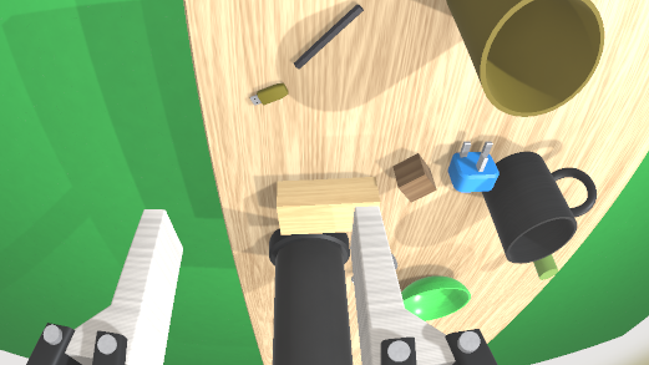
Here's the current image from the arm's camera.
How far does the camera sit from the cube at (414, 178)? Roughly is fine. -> about 34 cm
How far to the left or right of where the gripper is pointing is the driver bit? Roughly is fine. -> right: 3 cm
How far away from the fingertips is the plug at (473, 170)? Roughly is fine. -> about 27 cm
